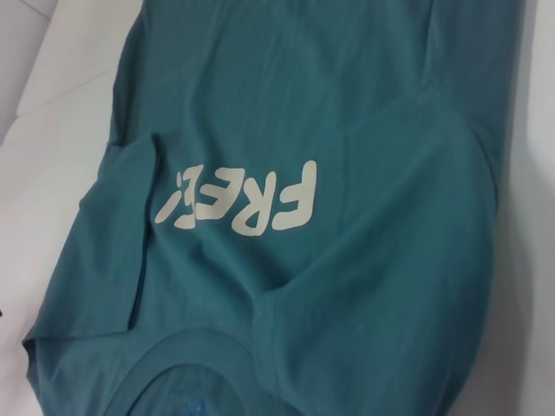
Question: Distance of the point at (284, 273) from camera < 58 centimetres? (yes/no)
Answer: yes

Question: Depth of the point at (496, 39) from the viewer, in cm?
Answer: approx. 28.4 centimetres

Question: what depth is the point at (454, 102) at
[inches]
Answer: approx. 11.3 inches

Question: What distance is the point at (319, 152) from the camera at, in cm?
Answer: approx. 35.1 centimetres

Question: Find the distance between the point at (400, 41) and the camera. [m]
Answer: approx. 0.338 metres

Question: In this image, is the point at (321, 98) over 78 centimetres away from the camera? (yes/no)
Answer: no

